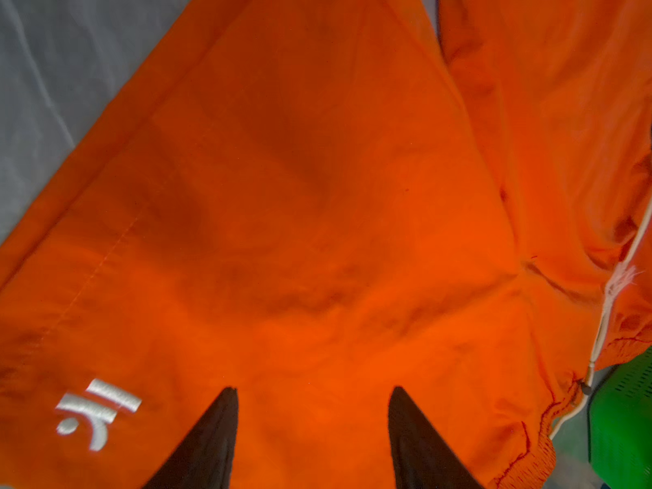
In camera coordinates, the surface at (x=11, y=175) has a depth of 0.101 m.
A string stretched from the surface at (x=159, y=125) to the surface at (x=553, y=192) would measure 0.285 m.
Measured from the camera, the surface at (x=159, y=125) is 0.119 m away.
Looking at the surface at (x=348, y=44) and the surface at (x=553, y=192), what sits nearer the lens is the surface at (x=348, y=44).
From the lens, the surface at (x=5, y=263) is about 0.105 m away.
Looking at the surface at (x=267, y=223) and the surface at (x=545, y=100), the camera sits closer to the surface at (x=267, y=223).
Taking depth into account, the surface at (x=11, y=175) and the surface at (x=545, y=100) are 0.315 m apart.
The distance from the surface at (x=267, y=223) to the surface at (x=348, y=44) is 0.099 m.
